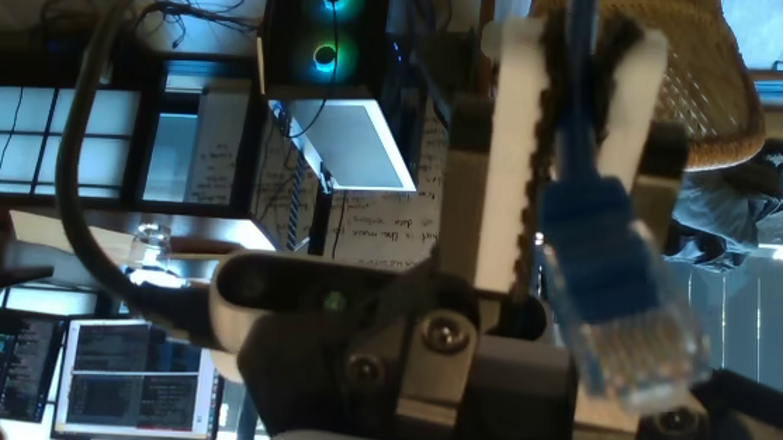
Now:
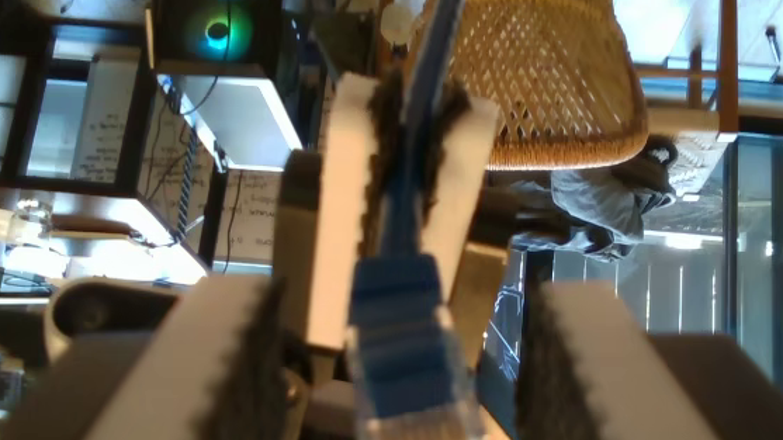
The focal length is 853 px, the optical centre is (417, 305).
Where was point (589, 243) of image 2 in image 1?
[700, 253]
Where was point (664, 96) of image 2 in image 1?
[773, 101]
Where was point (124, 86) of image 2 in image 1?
[233, 116]
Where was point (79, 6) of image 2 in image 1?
[190, 41]
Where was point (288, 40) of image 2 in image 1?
[392, 62]
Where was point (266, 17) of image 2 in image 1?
[371, 39]
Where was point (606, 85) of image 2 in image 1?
[719, 87]
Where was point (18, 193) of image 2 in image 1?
[139, 216]
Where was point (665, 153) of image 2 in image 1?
[780, 158]
